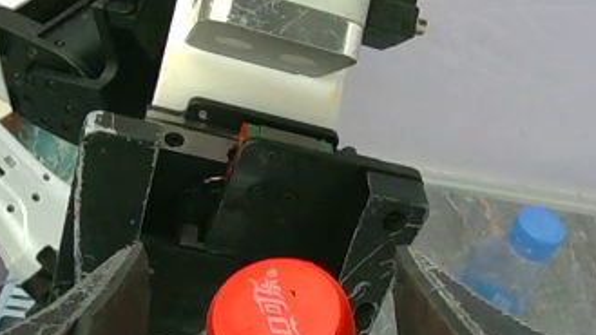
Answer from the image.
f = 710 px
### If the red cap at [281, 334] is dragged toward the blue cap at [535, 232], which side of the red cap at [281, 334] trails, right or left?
Left

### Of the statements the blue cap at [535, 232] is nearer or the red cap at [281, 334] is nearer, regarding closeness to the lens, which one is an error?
The blue cap is nearer

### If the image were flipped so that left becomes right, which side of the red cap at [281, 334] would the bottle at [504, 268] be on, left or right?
Left

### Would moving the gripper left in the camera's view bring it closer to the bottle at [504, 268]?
No

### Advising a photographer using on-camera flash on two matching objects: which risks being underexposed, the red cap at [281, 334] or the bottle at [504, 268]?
The bottle

